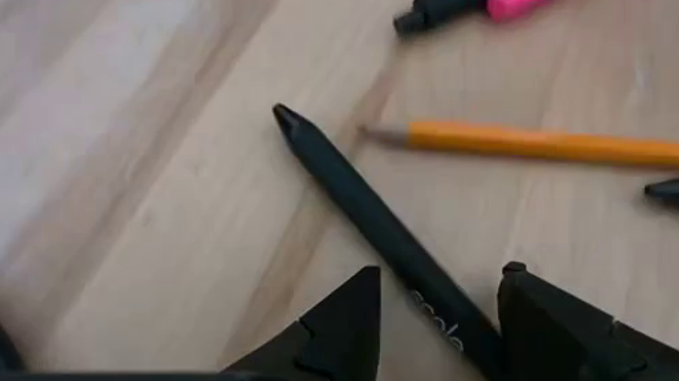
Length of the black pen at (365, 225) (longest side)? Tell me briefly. 9.0 centimeters or so.
